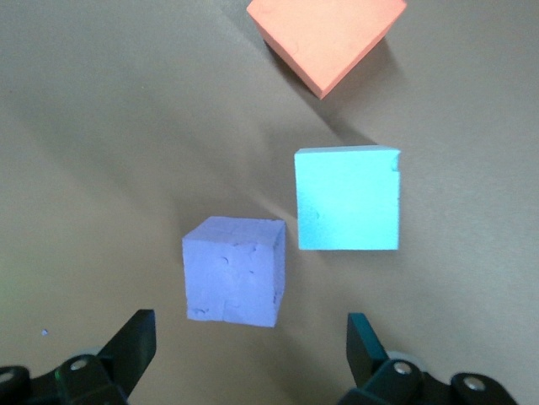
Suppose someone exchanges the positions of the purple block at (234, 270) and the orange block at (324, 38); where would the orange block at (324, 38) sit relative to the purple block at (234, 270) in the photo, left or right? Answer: left
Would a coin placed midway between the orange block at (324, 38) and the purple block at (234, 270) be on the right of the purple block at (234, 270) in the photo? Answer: yes
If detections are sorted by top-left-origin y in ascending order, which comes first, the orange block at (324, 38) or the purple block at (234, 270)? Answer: the orange block
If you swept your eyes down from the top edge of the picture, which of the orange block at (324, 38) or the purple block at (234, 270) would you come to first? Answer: the orange block
